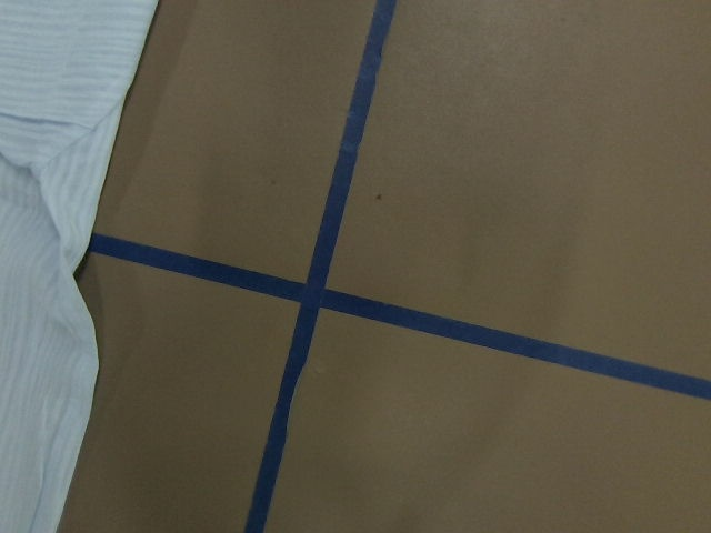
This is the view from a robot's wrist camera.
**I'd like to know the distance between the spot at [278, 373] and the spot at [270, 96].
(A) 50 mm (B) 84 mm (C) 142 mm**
(C) 142 mm

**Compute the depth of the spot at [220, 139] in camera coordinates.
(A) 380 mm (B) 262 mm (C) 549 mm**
(B) 262 mm

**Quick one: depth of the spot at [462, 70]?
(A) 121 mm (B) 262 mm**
(B) 262 mm

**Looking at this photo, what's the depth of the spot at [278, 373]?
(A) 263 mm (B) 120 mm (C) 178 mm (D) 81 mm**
(A) 263 mm

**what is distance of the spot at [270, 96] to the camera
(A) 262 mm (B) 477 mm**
(A) 262 mm

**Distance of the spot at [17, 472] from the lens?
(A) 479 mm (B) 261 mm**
(B) 261 mm

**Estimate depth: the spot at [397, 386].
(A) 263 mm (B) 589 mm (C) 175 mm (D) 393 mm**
(A) 263 mm

